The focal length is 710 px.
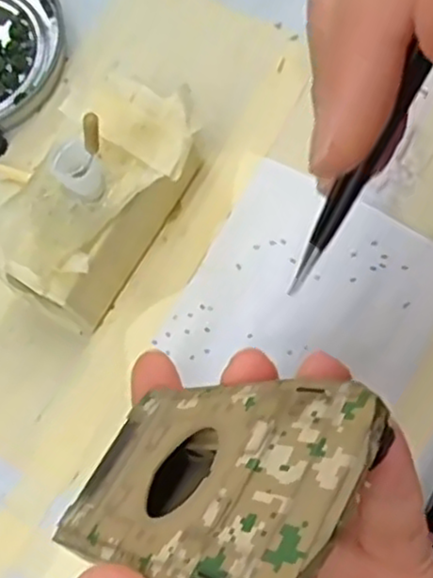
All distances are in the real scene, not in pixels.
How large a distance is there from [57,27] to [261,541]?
0.25m

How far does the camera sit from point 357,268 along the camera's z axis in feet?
0.84

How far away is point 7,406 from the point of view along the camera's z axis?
0.26 metres

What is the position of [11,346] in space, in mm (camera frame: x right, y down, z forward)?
(-74, 22, 266)

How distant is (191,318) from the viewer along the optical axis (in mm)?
258

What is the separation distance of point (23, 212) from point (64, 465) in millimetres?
86

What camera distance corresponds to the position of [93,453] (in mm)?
244

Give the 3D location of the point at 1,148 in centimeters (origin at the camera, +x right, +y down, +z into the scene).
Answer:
(-8.2, -5.2, 29.1)

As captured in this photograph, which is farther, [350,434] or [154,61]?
[154,61]

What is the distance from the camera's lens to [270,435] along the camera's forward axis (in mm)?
142

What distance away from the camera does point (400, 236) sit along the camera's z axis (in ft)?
0.84

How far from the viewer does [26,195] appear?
0.809 ft

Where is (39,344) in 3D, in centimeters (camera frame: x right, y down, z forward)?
(-6.4, 2.1, 26.5)

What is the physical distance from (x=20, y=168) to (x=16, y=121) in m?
0.02

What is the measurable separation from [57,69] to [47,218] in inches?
3.37

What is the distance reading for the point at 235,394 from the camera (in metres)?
0.17

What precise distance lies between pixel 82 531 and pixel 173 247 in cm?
12.1

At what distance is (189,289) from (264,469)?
0.432ft

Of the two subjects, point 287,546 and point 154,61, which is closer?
point 287,546

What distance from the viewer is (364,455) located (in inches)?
4.87
